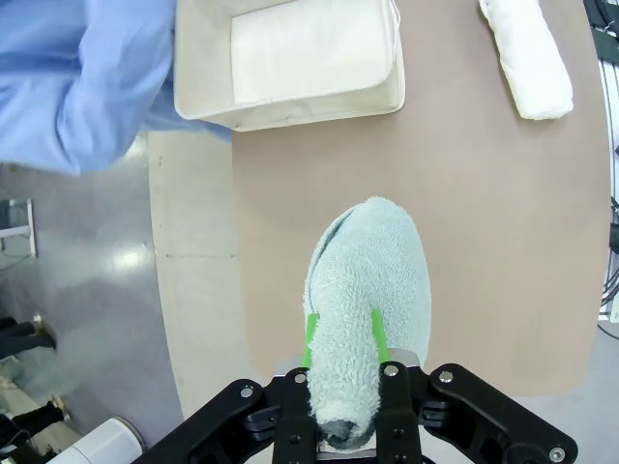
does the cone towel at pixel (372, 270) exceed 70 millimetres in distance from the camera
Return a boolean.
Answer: true
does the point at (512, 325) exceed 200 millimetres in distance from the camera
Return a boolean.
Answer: true
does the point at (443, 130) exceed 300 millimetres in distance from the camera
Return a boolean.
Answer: true
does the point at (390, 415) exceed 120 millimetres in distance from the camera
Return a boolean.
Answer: false
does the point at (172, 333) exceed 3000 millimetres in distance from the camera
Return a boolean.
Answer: false
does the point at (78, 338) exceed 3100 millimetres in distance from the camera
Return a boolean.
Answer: false
